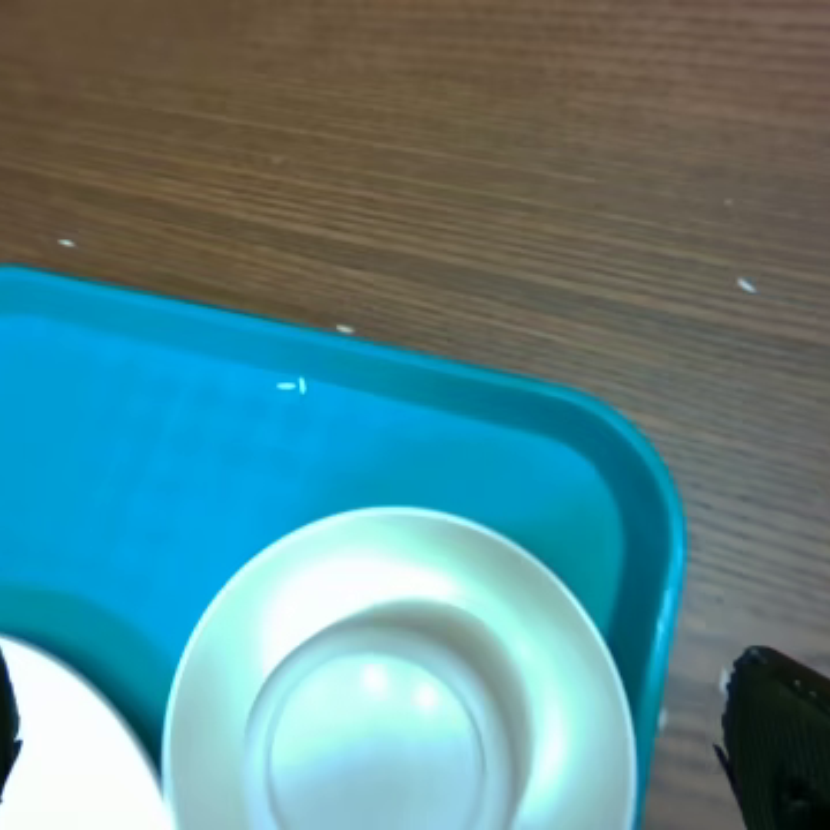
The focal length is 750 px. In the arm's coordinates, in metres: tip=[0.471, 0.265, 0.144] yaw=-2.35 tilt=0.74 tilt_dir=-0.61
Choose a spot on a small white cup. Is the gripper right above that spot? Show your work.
Small white cup: pixel (388, 718)
Spot straight below the gripper: (414, 670)
Gap right in the picture ≈ -0.005 m
Gap up in the picture ≈ -0.009 m
Picture right, in the arm's axes = (cos(yaw), sin(yaw)) = (cos(-2.35), sin(-2.35)) = (-0.703, -0.711)
Picture up, in the arm's axes = (-sin(yaw), cos(yaw)) = (0.711, -0.703)
Move = gap right × picture right + gap up × picture up = -0.005 × (-0.703, -0.711) + (-0.009) × (0.711, -0.703) = (-0.003, 0.010) m
Target = tip + move = (0.471, 0.265) + (-0.003, 0.010) = (0.468, 0.275) m
Length of the move = √((-0.003)² + 0.010²) = 0.010 m
Lined up (within 0.02 m)? 0.010 < 0.02, so yes
